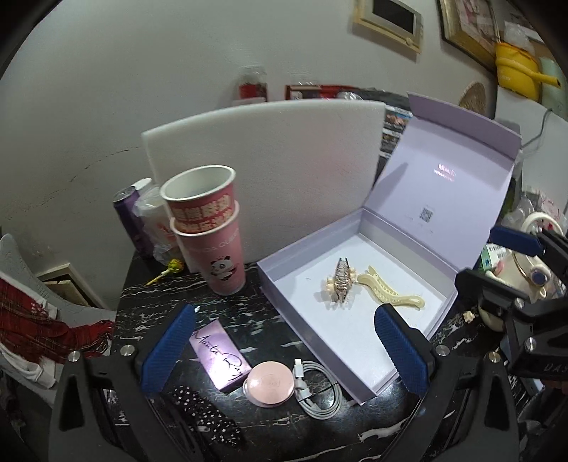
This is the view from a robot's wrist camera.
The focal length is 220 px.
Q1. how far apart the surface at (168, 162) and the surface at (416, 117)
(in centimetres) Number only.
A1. 44

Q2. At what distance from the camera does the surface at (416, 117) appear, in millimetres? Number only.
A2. 315

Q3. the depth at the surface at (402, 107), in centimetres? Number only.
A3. 33

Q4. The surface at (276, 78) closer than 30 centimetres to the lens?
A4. no

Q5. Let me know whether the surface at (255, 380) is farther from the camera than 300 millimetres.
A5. no

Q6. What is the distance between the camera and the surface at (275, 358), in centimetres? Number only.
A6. 25

